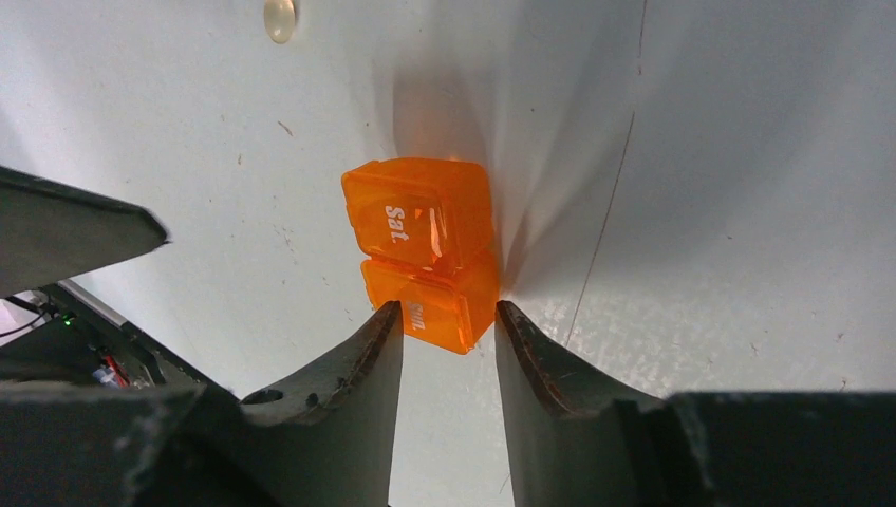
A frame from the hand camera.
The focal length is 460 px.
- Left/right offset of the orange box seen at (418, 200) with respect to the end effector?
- Left: 0.8 centimetres
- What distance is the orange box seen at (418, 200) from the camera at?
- 12.1 centimetres
